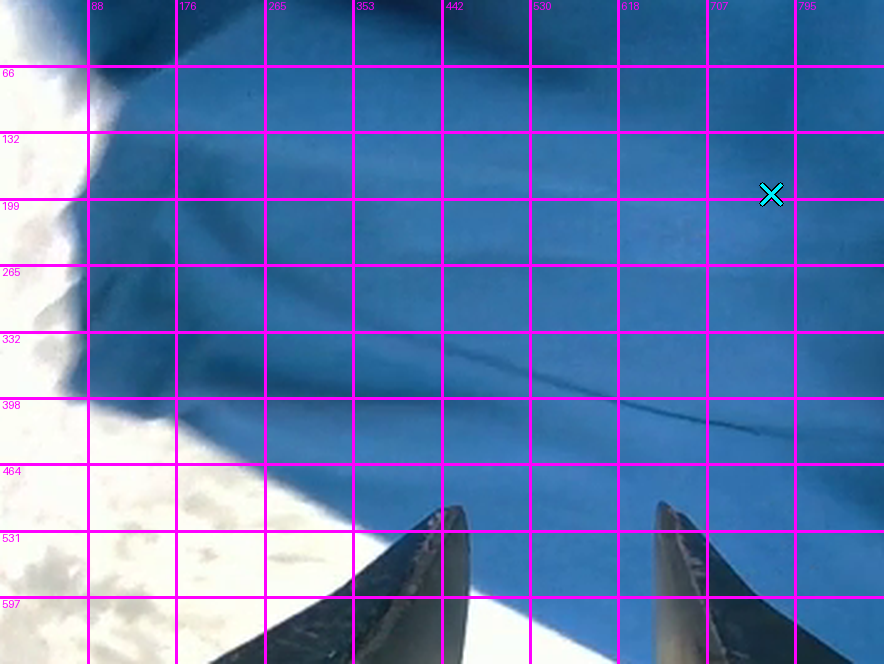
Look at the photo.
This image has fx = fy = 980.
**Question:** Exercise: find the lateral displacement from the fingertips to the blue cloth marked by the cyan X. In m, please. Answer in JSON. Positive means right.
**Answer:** {"right_m": 0.039}

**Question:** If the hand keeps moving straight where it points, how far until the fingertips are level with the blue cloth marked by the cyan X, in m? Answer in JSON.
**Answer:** {"answer_m": 0.069}

